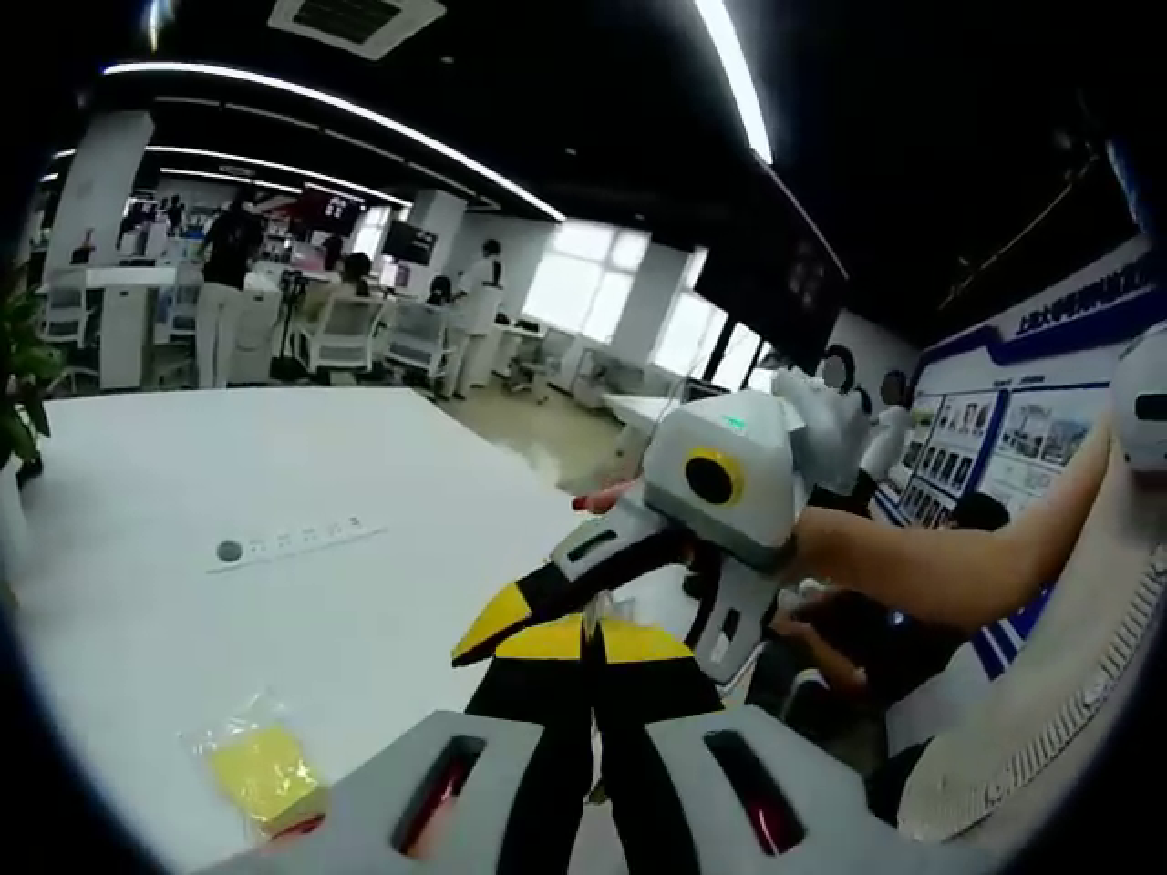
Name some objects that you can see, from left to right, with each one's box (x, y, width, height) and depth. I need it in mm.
- white office chair: [294, 295, 93, 79]; 2142 mm
- computer monitor: [294, 190, 67, 47]; 2223 mm
- computer monitor: [383, 221, 55, 45]; 2964 mm
- white office chair: [385, 299, 65, 84]; 2710 mm
- white desk: [472, 324, 75, 61]; 4758 mm
- white office chair: [503, 337, 59, 68]; 4709 mm
- white desk: [602, 394, 78, 42]; 2204 mm

